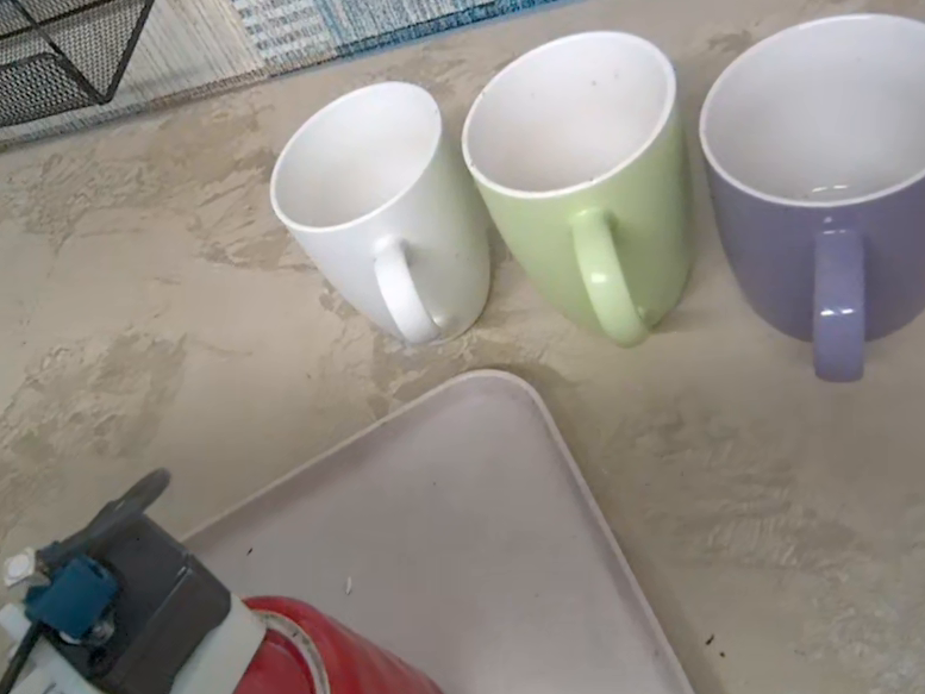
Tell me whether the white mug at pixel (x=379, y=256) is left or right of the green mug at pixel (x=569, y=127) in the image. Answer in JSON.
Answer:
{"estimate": "left"}
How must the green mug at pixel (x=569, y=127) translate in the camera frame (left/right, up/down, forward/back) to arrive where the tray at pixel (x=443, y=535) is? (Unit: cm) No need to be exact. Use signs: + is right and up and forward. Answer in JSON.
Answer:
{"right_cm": -5, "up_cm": -16, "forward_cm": -1}
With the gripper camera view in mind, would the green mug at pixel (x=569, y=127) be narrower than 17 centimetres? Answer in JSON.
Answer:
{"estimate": true}
